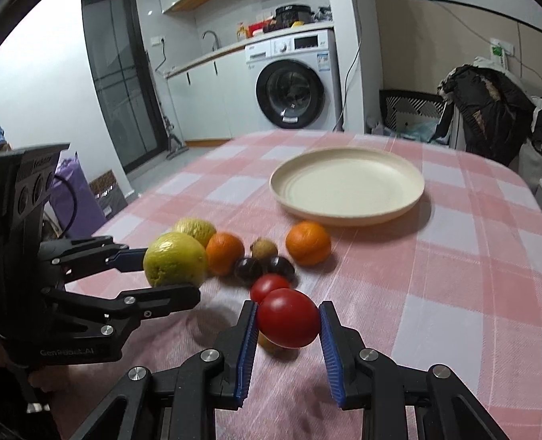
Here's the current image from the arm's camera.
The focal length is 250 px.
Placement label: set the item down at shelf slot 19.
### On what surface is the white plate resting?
The white plate is resting on the pinkish tabletop.

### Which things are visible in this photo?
The photo shows a white plate, several round red, orange, yellow-green and dark fruit-like items, a table, a washing machine, chairs and black gripper parts.

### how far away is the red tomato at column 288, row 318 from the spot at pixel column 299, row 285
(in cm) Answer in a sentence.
That's roughly 10.7cm.

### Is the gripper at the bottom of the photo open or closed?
The gripper appears to be closed around a round red item.

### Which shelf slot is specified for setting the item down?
The specified shelf slot is 19.

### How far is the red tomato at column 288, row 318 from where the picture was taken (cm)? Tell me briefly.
9.0cm.

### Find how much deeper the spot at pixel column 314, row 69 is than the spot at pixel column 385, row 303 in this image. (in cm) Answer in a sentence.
It's 101.3cm farther away.

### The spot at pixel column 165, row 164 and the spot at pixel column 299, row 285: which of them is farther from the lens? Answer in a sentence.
The farther one is the spot at pixel column 165, row 164.

